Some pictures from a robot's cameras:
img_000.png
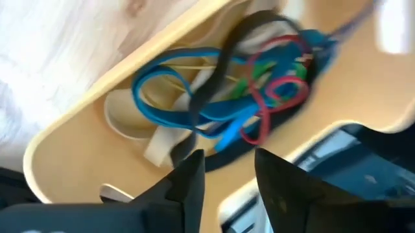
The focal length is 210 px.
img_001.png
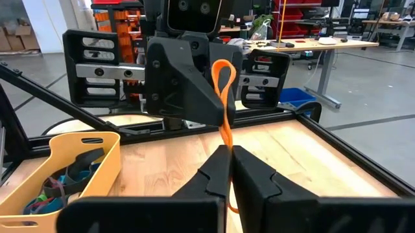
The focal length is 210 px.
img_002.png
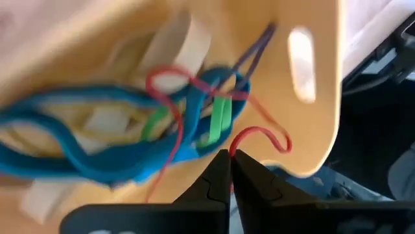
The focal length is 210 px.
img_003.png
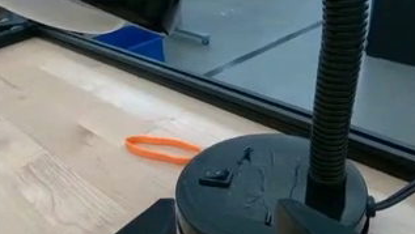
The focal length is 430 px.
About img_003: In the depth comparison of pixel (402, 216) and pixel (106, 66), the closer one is pixel (402, 216).
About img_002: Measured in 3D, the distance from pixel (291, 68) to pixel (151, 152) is 9.9 cm.
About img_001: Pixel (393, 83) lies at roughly 329.6 cm from the camera.
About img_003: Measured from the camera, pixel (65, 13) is 15.6 cm away.
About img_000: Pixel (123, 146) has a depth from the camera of 16.1 cm.
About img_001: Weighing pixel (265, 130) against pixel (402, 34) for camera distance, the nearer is pixel (265, 130).
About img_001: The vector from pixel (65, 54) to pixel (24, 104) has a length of 349.6 cm.
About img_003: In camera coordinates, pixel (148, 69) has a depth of 52.0 cm.
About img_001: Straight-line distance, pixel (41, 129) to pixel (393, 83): 486.0 cm.
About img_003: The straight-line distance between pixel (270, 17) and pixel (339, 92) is 328.5 cm.
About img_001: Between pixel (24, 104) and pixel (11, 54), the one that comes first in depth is pixel (24, 104).
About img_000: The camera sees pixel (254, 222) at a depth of 25.9 cm.
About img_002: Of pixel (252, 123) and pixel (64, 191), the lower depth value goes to pixel (64, 191).
